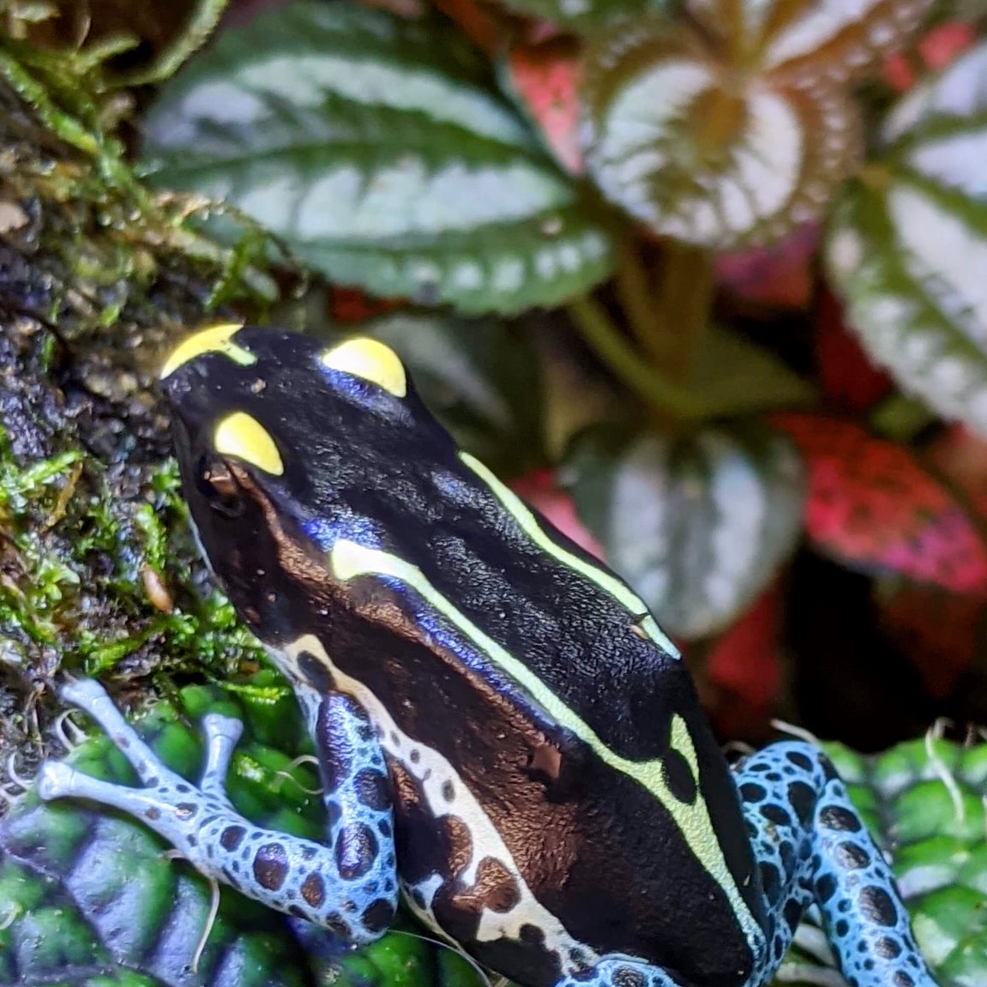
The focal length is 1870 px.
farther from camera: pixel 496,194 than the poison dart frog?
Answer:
Yep
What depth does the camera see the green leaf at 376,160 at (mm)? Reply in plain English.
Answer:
Depth: 110 millimetres.
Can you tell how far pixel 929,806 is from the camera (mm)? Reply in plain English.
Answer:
Maybe 108 millimetres.
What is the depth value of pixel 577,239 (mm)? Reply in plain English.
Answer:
Pixel 577,239 sits about 114 millimetres away.
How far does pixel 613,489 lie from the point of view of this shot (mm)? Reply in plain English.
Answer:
About 118 millimetres from the camera.
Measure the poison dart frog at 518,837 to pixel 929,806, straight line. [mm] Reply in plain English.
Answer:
It comes to 29 millimetres.
